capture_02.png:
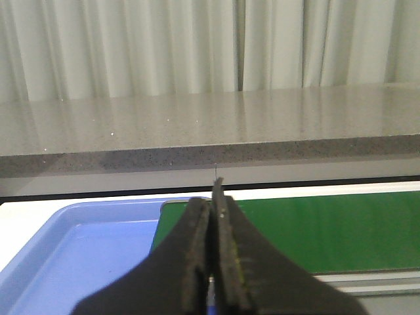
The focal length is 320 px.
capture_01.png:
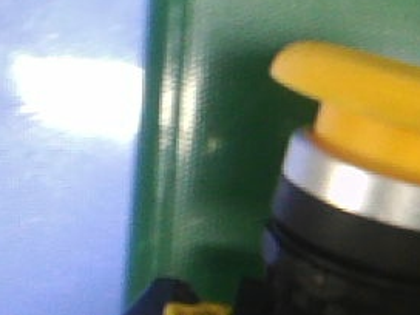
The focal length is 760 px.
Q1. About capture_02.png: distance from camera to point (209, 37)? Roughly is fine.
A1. approx. 103 centimetres

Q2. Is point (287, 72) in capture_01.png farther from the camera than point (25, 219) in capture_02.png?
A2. no

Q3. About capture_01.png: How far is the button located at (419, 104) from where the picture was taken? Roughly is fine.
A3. approx. 10 centimetres

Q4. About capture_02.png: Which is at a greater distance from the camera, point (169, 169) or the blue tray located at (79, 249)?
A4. point (169, 169)

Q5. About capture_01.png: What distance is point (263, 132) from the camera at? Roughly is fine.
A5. approx. 15 centimetres

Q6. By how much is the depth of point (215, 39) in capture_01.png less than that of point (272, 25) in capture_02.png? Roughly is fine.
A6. 88 centimetres

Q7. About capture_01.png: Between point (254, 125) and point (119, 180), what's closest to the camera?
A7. point (254, 125)

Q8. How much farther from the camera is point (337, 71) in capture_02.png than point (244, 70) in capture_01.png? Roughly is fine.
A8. 94 centimetres

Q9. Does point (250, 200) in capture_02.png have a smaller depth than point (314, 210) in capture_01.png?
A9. no

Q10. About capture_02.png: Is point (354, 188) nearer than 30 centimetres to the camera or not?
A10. no

